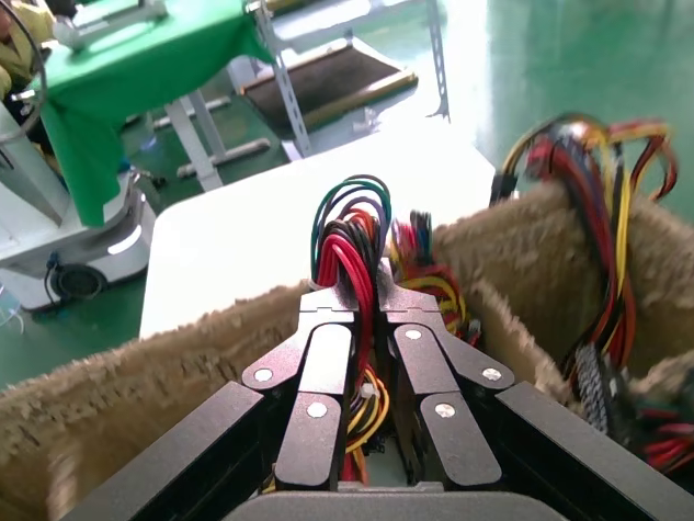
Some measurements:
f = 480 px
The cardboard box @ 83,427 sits twenty-five centimetres from the camera.
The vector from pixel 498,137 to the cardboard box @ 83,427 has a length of two hundred twenty-four centimetres.
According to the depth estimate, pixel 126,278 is one hundred ninety-two centimetres from the camera.
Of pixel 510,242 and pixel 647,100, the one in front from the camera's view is pixel 510,242.
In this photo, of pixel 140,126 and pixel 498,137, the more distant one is pixel 140,126.
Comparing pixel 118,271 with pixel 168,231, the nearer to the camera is pixel 168,231.
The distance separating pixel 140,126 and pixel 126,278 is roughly one hundred eighty-one centimetres.
